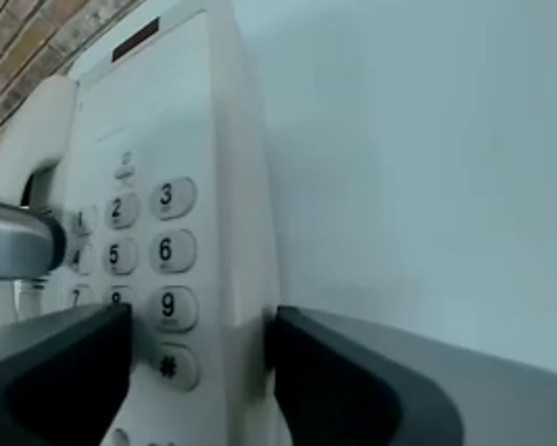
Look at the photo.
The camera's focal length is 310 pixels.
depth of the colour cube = No colour cube in view.
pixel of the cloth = Cloth not found.
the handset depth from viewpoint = 11.5 centimeters.
